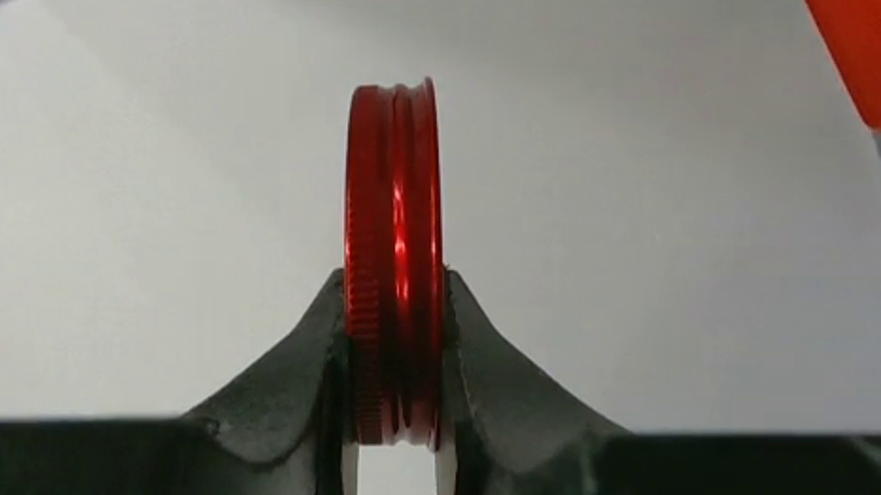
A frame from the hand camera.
how long is the red lid
(A) 120 mm (B) 55 mm
Answer: B
Estimate the red lid's real width, not how big it looks in the image. A rough figure will do.
Answer: 14 mm
